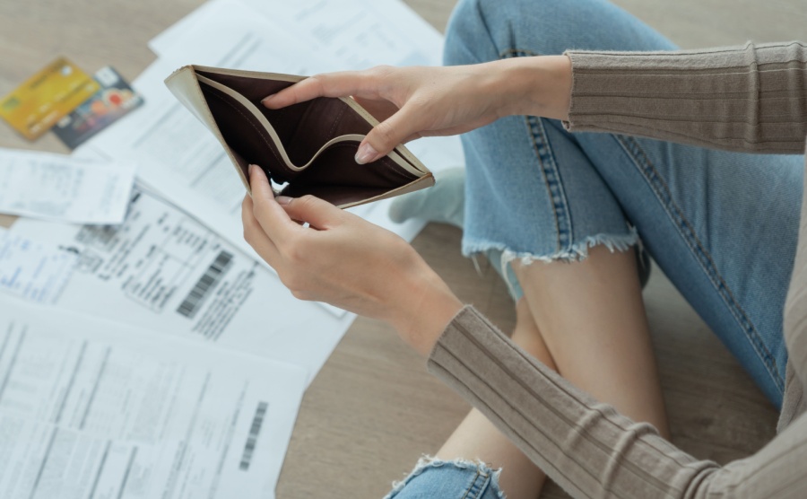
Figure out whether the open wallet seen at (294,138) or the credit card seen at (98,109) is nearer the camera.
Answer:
the open wallet
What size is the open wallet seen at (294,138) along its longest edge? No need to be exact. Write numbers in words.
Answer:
sixteen centimetres
